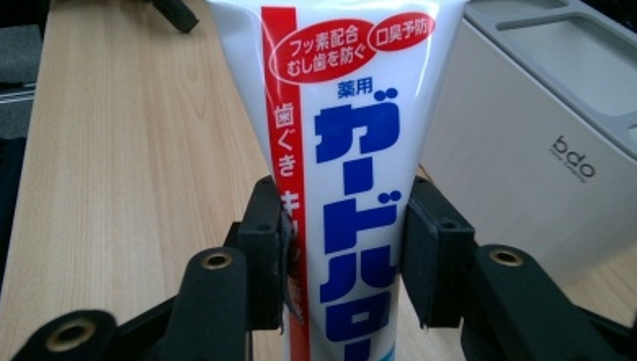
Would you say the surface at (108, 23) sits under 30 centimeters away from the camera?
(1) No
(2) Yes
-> 1
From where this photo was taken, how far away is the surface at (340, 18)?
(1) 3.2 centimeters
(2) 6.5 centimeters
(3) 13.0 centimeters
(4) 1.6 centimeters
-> 2
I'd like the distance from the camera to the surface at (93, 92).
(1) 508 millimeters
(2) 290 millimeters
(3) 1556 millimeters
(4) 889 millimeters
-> 2
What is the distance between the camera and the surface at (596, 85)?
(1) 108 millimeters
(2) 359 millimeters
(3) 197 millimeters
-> 3
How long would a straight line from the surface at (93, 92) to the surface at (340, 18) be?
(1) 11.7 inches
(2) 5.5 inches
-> 1
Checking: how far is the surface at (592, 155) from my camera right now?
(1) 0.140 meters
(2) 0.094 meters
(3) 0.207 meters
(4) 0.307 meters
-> 1
